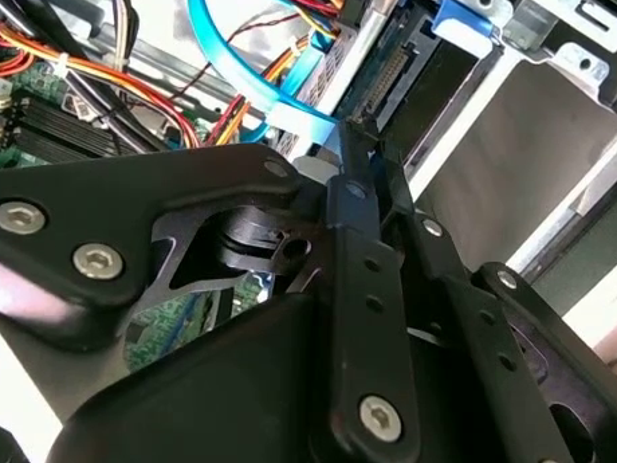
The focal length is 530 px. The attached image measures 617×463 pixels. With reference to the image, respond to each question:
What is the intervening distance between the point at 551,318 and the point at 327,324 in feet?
0.184

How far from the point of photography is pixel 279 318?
3.30 inches

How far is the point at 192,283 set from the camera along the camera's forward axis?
11.1 centimetres

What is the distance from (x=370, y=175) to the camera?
0.130 metres

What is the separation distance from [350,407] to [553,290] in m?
0.132

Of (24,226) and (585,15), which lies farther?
(585,15)

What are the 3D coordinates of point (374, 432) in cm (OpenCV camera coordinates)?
(0.8, 2.4, 6.5)

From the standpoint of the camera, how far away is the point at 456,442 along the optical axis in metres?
0.077

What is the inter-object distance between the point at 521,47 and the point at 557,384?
0.096 m

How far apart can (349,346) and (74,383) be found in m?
0.036

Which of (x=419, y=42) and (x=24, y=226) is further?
(x=419, y=42)

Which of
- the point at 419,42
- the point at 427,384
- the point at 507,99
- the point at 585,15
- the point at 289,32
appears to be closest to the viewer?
the point at 427,384

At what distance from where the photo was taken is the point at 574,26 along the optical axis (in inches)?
5.18

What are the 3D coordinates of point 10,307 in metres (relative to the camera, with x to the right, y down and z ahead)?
(-0.038, 0.010, 0.070)

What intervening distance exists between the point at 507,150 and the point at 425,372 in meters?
0.185

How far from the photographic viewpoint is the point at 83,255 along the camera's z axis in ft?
0.238

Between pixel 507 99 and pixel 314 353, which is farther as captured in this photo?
pixel 507 99

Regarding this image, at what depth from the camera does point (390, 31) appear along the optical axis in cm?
15.4

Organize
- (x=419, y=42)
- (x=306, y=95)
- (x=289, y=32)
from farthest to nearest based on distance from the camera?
(x=289, y=32)
(x=306, y=95)
(x=419, y=42)

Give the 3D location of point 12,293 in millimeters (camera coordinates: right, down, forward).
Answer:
(-37, 8, 68)

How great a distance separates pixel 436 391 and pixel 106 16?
281 millimetres

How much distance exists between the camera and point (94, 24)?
0.947 ft

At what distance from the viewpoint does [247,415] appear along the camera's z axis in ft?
0.221
